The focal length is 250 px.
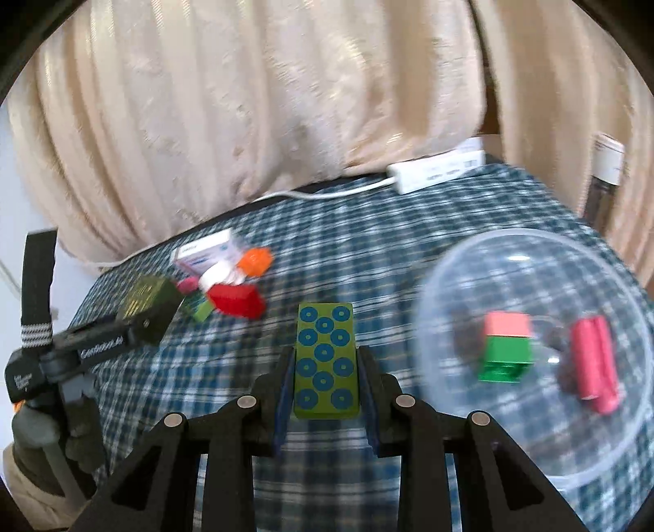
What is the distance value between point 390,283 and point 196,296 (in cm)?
23.4

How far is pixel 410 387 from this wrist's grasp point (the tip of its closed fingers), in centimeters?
7.4

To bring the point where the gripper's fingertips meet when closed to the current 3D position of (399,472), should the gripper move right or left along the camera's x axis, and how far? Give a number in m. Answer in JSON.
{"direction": "right", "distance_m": 0.043}

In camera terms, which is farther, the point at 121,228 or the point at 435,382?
the point at 121,228

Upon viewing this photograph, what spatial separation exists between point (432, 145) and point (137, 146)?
0.556 meters

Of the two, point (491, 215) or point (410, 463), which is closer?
point (410, 463)

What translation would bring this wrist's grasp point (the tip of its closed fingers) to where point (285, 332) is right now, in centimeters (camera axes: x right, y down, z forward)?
(-4.2, 0.5, 10.1)

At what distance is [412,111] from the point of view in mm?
321

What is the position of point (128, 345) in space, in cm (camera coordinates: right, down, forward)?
(-13.9, 4.0, 13.0)

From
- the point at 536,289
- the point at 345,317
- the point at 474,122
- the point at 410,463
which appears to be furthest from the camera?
the point at 474,122

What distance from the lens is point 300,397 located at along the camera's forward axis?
0.336 ft

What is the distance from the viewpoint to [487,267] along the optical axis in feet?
0.694

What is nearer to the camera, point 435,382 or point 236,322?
point 435,382

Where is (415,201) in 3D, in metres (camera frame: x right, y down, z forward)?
(0.126, -0.126, 0.339)

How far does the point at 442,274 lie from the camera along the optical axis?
0.186m

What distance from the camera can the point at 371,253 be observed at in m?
0.280

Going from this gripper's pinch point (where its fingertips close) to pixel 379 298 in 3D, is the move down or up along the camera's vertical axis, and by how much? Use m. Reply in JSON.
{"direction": "up", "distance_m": 0.027}

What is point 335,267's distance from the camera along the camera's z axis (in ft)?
0.914

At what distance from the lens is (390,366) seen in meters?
0.179

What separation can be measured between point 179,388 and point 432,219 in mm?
354

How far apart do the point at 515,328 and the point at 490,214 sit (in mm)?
207

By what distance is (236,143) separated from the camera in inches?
15.64

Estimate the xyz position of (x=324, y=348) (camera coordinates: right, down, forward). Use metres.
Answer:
(-0.002, 0.028, 0.116)

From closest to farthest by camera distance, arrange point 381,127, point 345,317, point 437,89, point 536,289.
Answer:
point 345,317 → point 536,289 → point 437,89 → point 381,127

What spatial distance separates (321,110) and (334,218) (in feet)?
0.569

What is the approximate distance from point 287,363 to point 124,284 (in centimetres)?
59.1

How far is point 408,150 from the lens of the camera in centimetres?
33.0
